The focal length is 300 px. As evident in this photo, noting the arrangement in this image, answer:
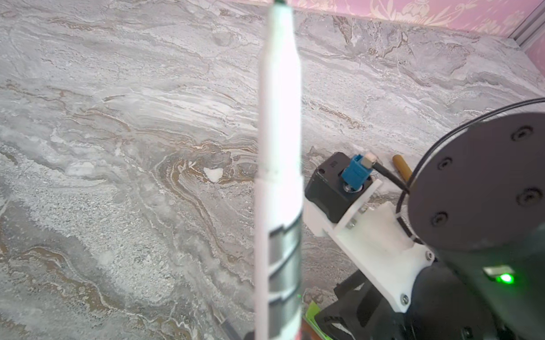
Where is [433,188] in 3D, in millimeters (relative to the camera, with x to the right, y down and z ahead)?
(67, 7, 123)

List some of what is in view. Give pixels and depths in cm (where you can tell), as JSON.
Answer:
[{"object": "white pen", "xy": [278, 135]}, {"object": "worktop", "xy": [40, 145], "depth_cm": 30.4}]

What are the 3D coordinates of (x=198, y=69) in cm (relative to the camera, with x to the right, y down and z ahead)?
(-9.9, -12.7, 40.9)

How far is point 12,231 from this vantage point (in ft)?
0.851

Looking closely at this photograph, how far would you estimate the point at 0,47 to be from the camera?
1.156ft

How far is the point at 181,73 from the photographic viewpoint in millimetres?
398

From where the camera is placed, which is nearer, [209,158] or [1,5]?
[209,158]

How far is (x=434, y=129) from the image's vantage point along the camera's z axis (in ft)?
1.521

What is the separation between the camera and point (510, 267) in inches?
3.45

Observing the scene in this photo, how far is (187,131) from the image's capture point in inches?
13.91

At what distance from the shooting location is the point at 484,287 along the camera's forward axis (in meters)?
0.098

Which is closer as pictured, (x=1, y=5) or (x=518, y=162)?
(x=518, y=162)

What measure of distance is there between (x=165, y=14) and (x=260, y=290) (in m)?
0.480

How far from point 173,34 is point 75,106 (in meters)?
0.168

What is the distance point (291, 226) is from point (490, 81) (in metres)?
0.689

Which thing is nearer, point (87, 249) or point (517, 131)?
point (517, 131)

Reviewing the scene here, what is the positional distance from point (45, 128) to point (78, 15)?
18.1cm

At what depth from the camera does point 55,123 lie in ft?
1.052
